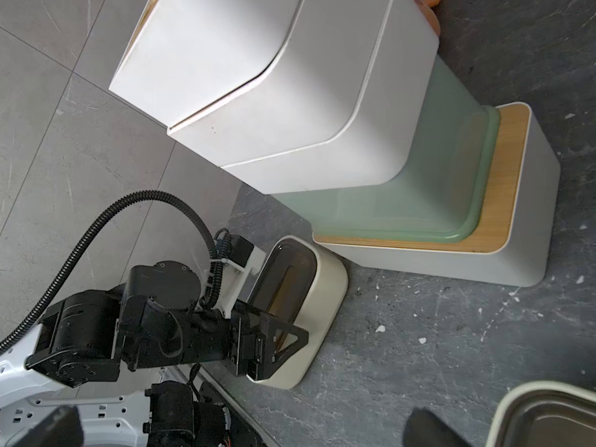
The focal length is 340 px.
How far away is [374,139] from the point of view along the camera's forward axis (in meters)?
0.227

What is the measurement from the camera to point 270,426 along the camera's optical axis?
490 millimetres

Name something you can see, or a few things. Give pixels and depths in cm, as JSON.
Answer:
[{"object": "dark-brown lid", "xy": [293, 271], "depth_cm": 48.0}]

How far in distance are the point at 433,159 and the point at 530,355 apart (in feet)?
0.633

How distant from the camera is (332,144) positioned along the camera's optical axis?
0.223 m

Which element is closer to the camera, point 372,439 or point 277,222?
point 372,439

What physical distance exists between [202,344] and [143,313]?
0.088 metres

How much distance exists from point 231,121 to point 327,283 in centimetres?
28.9

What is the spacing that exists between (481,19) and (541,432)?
0.470m

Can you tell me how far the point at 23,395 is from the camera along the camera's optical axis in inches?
11.56

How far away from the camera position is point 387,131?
0.232 meters

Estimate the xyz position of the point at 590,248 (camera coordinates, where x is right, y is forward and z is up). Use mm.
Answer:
(247, 330, -21)

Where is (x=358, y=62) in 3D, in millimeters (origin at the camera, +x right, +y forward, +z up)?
(34, 213, 91)

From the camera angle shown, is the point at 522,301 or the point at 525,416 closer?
the point at 525,416

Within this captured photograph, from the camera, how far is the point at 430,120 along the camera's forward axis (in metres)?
0.267

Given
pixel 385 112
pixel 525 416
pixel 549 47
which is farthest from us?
pixel 549 47

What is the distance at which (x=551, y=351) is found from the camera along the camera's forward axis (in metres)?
0.319

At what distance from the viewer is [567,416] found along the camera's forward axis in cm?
24.3
